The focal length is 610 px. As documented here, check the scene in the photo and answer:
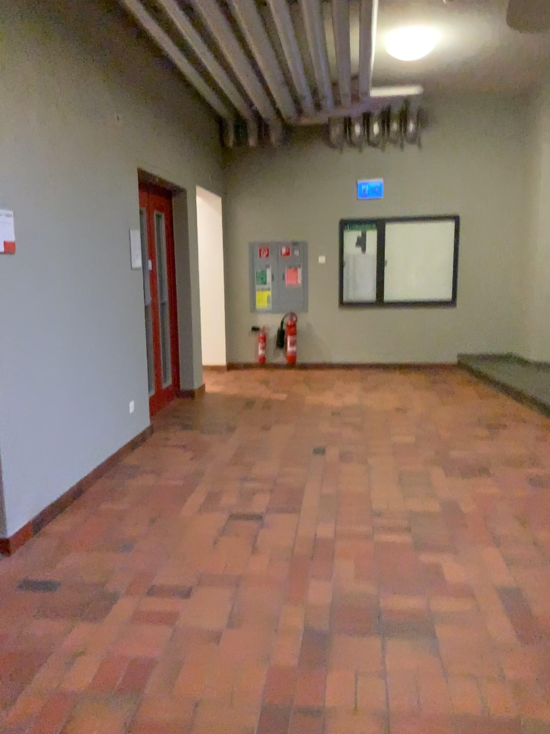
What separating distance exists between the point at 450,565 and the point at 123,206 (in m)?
3.32

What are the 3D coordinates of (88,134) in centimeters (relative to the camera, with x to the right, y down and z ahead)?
(-119, -144, 392)

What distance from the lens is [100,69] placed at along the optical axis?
4.10 meters

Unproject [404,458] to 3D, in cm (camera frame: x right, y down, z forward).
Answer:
(99, 76, 463)

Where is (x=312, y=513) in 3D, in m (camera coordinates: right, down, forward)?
(0.23, 0.91, 3.61)

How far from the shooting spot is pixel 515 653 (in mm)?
2277

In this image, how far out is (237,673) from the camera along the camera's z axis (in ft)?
7.11

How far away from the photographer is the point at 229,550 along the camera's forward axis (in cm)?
313

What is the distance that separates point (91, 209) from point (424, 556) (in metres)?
2.90

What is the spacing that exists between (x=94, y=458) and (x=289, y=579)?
186 centimetres

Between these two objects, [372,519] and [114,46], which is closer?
[372,519]

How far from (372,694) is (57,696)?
1064 mm

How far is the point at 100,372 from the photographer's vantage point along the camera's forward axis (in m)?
4.18

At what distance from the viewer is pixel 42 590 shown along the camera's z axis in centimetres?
276

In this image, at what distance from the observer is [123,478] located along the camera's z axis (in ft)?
13.7

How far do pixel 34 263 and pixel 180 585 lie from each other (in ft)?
5.93

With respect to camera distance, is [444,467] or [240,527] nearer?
[240,527]

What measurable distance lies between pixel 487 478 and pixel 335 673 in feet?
7.86

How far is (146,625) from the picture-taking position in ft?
8.11

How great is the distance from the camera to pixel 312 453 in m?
4.79
